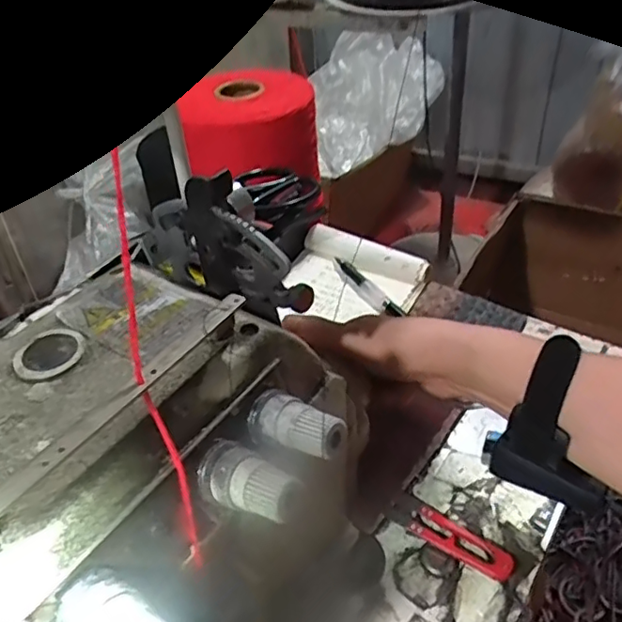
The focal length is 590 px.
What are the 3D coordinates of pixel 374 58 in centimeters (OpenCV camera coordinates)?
(19.3, -76.6, 179.4)

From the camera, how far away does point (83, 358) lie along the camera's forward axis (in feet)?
0.858

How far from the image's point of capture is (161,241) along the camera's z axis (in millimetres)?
360

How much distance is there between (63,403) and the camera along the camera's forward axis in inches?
9.51

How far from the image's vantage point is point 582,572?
94.4 cm

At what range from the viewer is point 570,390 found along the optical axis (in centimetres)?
32.3

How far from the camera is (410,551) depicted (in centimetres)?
40.3

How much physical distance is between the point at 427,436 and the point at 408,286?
182 millimetres

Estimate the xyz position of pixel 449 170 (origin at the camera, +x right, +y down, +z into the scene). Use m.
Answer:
(0.397, -0.402, 1.692)

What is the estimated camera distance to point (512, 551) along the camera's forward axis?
1.303ft

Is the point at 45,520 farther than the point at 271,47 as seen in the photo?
No

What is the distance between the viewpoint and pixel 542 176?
175.6 centimetres

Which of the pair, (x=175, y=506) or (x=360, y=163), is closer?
(x=175, y=506)

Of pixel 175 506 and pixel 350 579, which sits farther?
pixel 350 579

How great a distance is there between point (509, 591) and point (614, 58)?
1392 millimetres

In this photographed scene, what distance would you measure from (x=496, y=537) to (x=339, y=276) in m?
0.300

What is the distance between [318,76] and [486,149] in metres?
0.641

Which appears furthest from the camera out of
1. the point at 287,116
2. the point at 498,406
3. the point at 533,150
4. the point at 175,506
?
the point at 533,150

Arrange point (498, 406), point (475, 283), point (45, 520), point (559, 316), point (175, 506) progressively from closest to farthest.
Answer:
point (45, 520) → point (175, 506) → point (498, 406) → point (475, 283) → point (559, 316)

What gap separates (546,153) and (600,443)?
6.151 feet

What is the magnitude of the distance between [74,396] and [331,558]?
222 millimetres

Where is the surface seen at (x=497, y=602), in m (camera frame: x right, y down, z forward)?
(0.119, 0.186, 0.376)

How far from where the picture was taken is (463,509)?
426 mm
